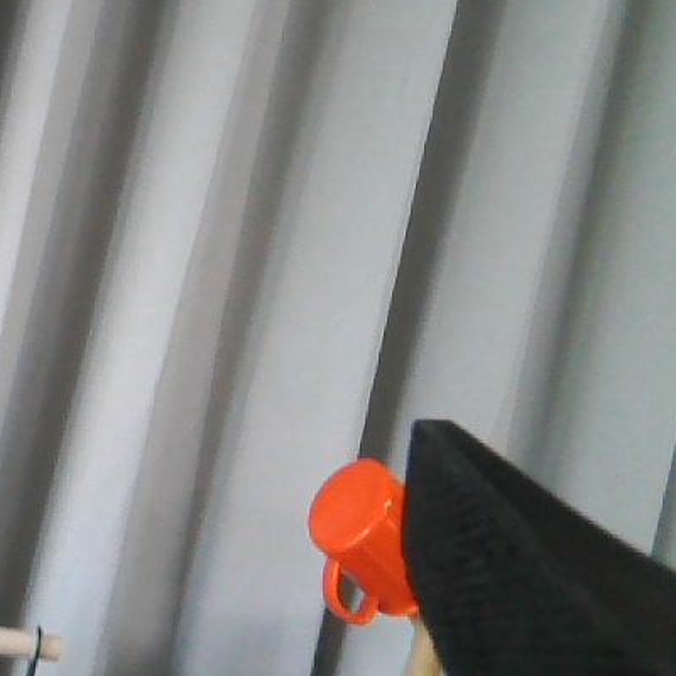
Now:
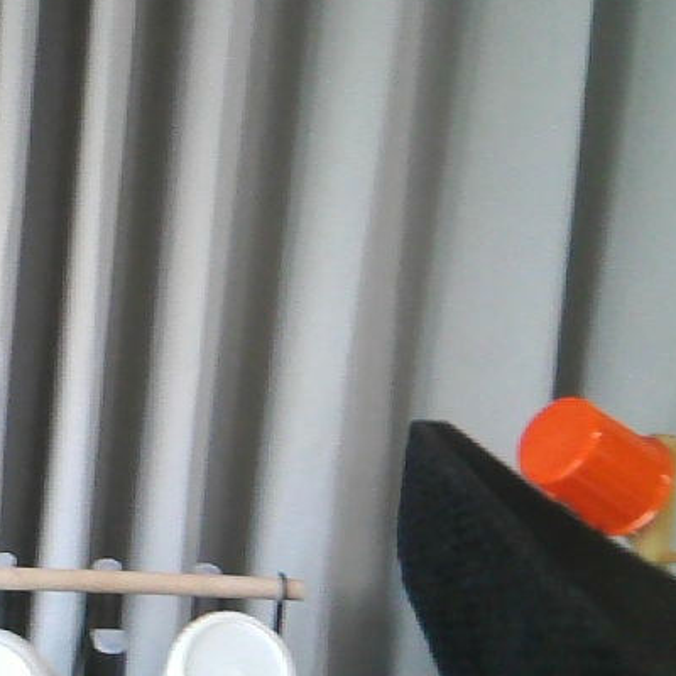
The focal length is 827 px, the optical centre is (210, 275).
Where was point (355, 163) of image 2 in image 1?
[195, 173]
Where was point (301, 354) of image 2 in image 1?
[107, 369]
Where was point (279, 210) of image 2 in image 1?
[109, 210]
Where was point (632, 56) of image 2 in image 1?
[487, 117]
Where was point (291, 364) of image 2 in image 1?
[94, 378]
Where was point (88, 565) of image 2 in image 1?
out of view
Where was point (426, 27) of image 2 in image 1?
[292, 47]
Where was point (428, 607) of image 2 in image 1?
on the gripper
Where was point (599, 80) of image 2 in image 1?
[452, 135]
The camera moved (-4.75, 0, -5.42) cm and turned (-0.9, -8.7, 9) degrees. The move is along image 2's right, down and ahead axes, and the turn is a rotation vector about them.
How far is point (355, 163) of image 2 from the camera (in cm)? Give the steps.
Match in image 1: (195, 173)
Lens distortion: small
Without the rotation = (195, 173) rotated by (0.9, 8.7, -9) degrees = (304, 153)
Disparity in x = 304 - 355 = -51 px
Pixels from centre = 304 - 210 = 94 px
Depth = (focal length * move right - pixels from centre * move ahead) / disparity = (827 * (-4.75) - 94 * (-5.42)) / (-51) = (-3928.25 - (-509.48)) / (-51) = -3418.77 / (-51) = 67.0 cm
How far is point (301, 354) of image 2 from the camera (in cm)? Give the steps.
Match in image 1: (107, 369)
Lens distortion: small
Without the rotation = (107, 369) rotated by (0.9, 8.7, -9) degrees = (247, 360)
Disparity in x = 247 - 301 = -54 px
Pixels from centre = 247 - 210 = 37 px
Depth = (focal length * move right - pixels from centre * move ahead) / disparity = (827 * (-4.75) - 37 * (-5.42)) / (-54) = (-3928.25 - (-200.54)) / (-54) = -3727.71 / (-54) = 69.0 cm
